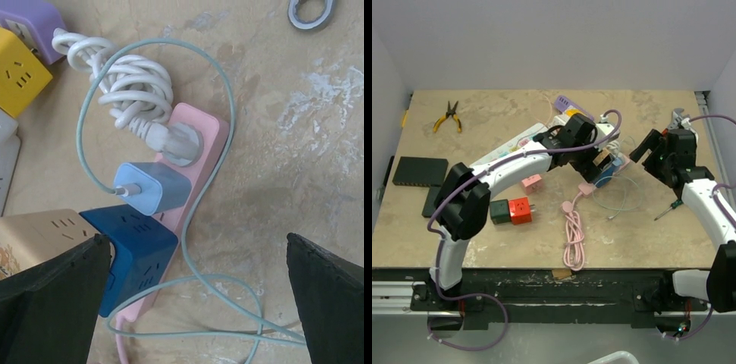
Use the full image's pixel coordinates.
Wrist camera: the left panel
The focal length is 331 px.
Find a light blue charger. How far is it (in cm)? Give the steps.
Position in the image: (150, 189)
Endpoints: (117, 170), (184, 204)
Span in pixels = √((184 - 117)² + (204 - 170)²) = 75 px
Actual span ≈ 5.7 cm
Depth = focal length · actual span / span in pixels = 331 · 5.7 / 75 = 25.2 cm
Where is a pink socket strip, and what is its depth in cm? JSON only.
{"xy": [208, 145], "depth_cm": 25.3}
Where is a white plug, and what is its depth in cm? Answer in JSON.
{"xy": [177, 141], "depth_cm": 23.9}
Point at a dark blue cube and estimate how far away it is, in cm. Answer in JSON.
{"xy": [134, 245], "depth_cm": 23.0}
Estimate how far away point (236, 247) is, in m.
0.279
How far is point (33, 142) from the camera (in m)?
0.391
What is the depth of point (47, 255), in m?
0.183
